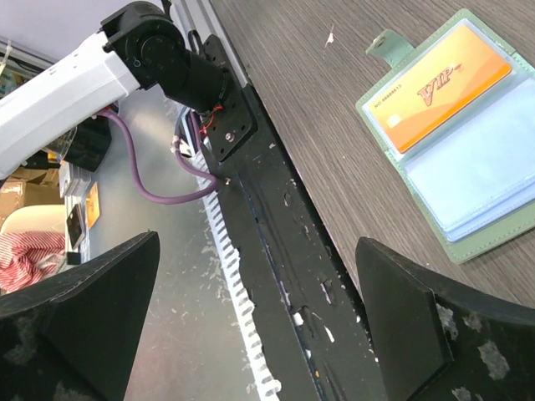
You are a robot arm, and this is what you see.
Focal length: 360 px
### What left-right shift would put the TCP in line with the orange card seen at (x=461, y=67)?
0.142 m right

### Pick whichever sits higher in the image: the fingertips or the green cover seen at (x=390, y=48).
the green cover seen at (x=390, y=48)

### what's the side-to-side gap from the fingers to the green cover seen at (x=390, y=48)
0.105 m right

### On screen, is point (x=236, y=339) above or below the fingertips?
below

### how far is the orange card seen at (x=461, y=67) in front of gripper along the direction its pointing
0.149 m

